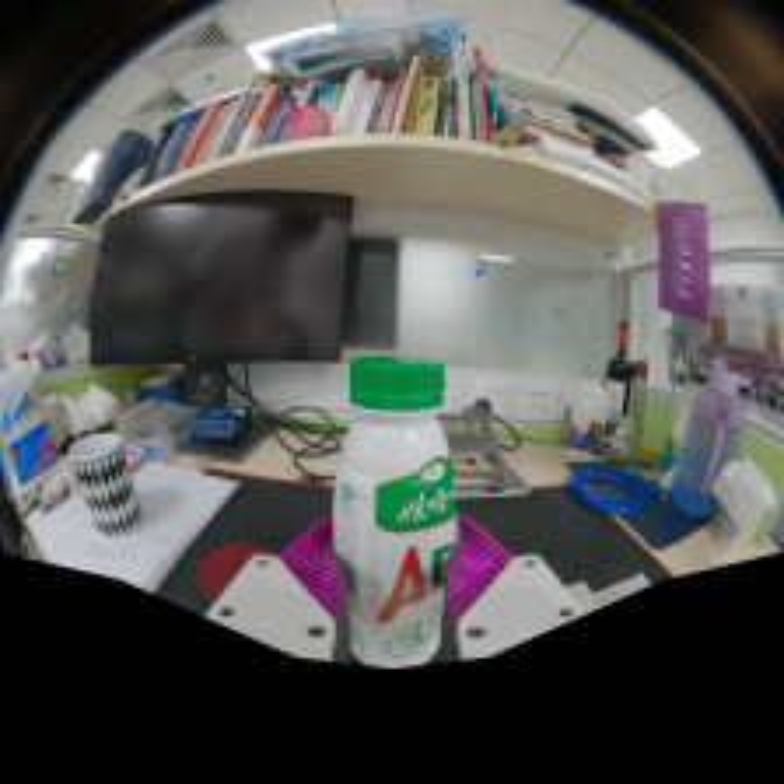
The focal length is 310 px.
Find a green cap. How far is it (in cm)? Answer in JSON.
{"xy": [376, 383], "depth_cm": 9.9}
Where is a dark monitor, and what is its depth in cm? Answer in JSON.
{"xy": [253, 274], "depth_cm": 47.7}
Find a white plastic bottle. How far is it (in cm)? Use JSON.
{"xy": [393, 519], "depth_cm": 9.7}
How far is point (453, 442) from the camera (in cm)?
48.0
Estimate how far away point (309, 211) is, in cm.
47.9
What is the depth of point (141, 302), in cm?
40.8
